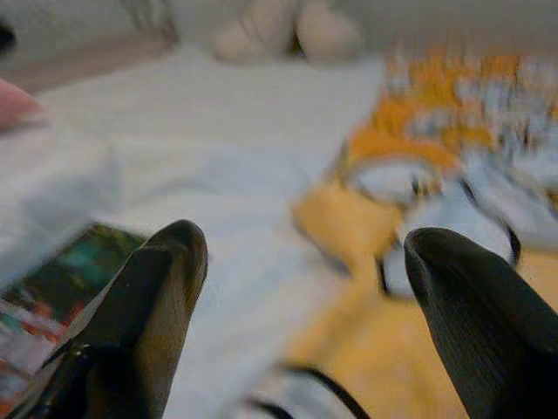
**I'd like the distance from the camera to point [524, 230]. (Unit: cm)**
approx. 24.9 cm

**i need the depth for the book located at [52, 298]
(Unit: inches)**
approx. 11.6 in

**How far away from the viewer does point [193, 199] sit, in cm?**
approx. 40.8 cm

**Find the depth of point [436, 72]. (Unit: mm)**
approx. 778 mm

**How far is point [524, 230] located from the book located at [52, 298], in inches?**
approx. 14.6 in

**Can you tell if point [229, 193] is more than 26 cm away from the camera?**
yes

